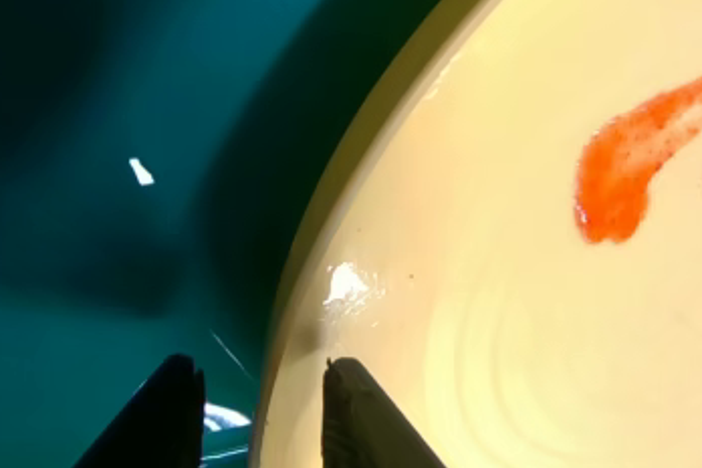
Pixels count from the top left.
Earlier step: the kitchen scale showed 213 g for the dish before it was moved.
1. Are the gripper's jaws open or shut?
Open
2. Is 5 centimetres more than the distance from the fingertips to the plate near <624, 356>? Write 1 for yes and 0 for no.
0
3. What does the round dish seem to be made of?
Glazed ceramic, or possibly plastic
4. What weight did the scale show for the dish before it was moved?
213 g
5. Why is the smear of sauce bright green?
The smear isn't green; it's orange-red.
